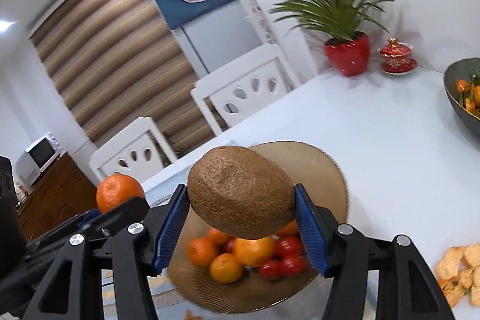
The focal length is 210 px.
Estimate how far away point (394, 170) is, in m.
0.268
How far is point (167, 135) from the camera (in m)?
1.911
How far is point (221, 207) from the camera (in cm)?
10.1
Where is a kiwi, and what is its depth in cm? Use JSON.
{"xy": [238, 191], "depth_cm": 10.1}
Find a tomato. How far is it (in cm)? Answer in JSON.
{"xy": [292, 266], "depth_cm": 19.9}
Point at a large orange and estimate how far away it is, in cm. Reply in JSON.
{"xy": [252, 253], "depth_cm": 23.3}
